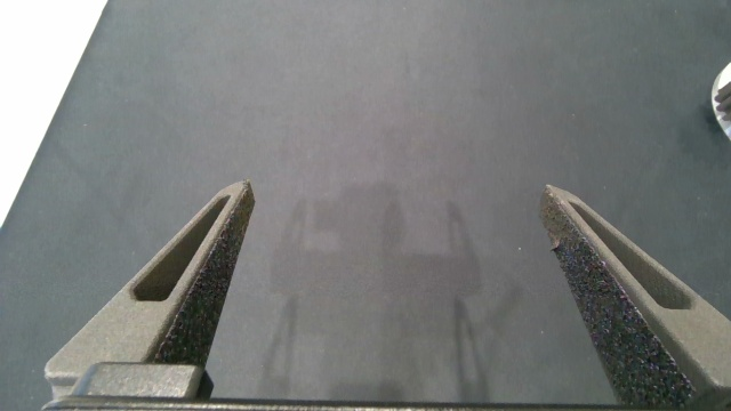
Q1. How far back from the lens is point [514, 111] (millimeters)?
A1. 296 millimeters.

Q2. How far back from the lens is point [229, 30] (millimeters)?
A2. 328 millimeters.

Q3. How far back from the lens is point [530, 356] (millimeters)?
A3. 219 millimeters.

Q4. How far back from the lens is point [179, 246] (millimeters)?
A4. 90 millimeters.

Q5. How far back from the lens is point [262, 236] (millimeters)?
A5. 248 millimeters.

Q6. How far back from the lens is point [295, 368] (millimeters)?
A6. 216 millimeters.

